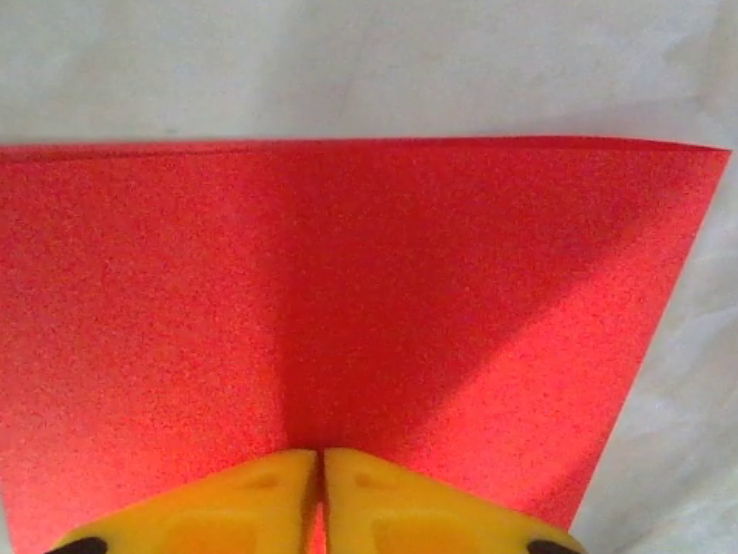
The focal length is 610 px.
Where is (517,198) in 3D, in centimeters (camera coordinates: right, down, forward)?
(2.0, -1.1, 8.3)

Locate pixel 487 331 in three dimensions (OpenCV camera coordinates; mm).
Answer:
(18, 8, 93)

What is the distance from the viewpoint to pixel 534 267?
0.09 metres

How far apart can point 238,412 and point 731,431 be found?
0.12 metres

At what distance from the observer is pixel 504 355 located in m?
0.10

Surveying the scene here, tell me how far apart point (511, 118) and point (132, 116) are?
0.155 ft

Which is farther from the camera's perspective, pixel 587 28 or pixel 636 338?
pixel 636 338

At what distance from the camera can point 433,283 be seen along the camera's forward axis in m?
0.08

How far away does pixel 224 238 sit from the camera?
2.66 inches

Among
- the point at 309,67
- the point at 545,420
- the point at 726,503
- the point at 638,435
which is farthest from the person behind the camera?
the point at 726,503

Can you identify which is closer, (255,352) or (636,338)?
(255,352)

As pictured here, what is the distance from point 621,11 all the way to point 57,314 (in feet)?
0.26

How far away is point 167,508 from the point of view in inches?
2.73

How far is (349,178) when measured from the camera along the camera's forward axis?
0.07m

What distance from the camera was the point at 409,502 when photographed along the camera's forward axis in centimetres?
7.3

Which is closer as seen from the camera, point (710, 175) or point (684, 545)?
point (710, 175)

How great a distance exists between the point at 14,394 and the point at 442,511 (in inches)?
1.99

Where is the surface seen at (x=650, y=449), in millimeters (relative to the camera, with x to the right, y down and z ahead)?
(61, 37, 138)

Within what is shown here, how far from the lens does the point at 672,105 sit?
91 mm

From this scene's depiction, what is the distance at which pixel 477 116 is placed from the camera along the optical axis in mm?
77

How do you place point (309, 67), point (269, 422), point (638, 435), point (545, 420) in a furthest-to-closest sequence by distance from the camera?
point (638, 435) > point (545, 420) > point (269, 422) > point (309, 67)

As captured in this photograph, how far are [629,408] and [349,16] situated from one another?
0.322 ft

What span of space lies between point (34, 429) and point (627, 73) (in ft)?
0.29
